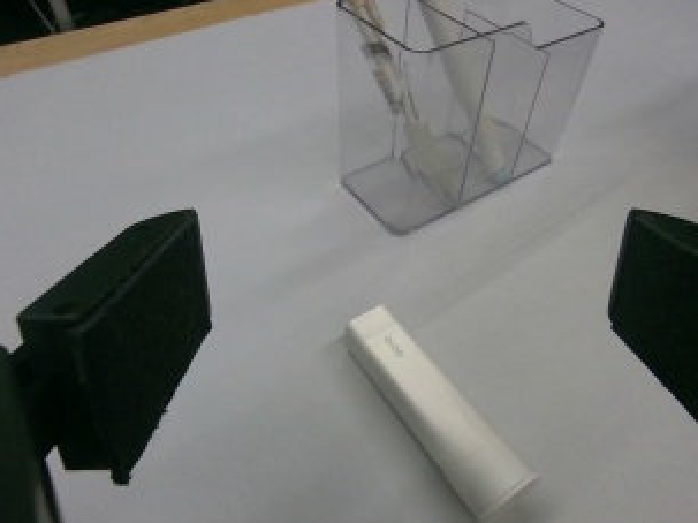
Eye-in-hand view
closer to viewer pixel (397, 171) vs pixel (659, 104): pixel (397, 171)
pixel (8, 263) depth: 25.7 cm
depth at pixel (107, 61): 39.4 cm
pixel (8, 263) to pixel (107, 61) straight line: 20.9 cm
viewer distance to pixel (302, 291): 24.4 cm
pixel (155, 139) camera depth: 32.7 cm
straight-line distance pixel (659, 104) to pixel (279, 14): 32.6 cm
